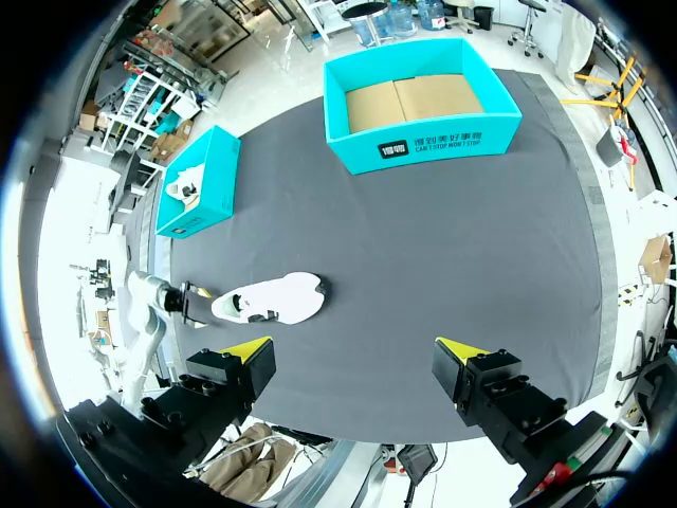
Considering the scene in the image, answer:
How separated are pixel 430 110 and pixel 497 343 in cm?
55.3

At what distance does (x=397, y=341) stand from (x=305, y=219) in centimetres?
34.7

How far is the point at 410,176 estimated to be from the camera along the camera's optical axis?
44.7cm

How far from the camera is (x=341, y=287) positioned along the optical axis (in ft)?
1.57

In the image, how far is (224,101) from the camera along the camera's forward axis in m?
2.07

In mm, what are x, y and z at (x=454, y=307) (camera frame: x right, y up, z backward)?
(195, -92, -401)

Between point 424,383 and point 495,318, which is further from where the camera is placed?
point 424,383

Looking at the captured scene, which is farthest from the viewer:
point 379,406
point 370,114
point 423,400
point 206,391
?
point 370,114

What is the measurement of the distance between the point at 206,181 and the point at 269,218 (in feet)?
0.76

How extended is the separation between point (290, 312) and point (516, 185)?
58.1 centimetres

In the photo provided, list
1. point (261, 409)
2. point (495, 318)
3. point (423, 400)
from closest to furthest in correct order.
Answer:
point (495, 318) < point (423, 400) < point (261, 409)

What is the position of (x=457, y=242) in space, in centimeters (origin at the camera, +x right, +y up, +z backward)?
(20.3, 3.5, -40.8)

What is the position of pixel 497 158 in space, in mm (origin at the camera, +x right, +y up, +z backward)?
(319, 229, -385)

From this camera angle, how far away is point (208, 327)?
2.041 feet

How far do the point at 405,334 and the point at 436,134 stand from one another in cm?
39.3

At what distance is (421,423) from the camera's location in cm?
39.1

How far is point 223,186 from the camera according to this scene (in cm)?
57.3

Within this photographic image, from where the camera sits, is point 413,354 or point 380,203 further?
point 380,203

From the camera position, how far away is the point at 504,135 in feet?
1.04

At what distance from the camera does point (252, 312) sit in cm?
50.8

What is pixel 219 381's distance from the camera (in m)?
0.07

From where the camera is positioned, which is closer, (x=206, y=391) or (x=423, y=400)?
(x=206, y=391)

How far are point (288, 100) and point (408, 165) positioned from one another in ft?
6.32
